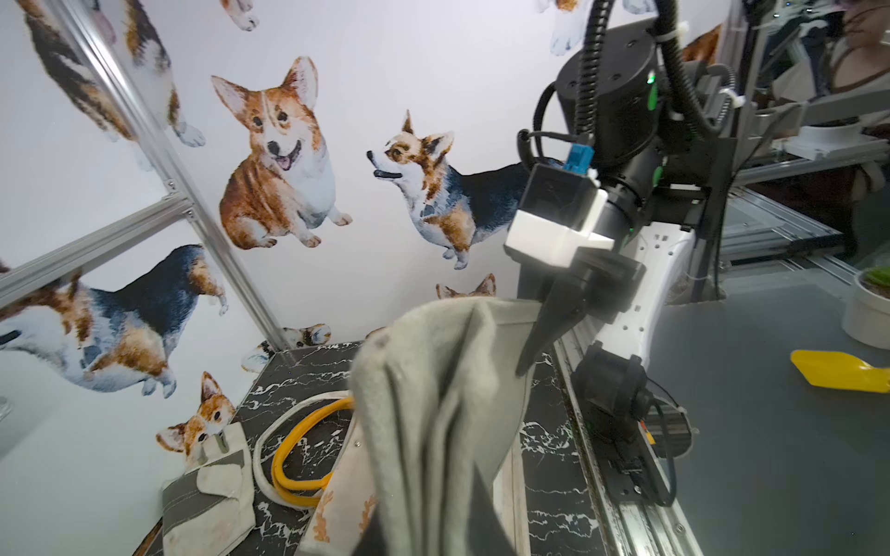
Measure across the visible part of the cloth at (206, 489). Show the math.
Actual size ≈ 14.9 cm
Edges: (163, 489), (253, 489)
Size in pixels = 253 - 163 = 90 px
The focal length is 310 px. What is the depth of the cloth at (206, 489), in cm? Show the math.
Distance = focal length · actual size / size in pixels = 310 · 14.9 / 90 = 51.3 cm
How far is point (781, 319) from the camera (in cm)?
56.5
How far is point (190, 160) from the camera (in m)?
0.66
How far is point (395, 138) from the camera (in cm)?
59.7
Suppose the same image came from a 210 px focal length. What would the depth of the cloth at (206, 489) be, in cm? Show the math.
Distance = focal length · actual size / size in pixels = 210 · 14.9 / 90 = 34.8 cm
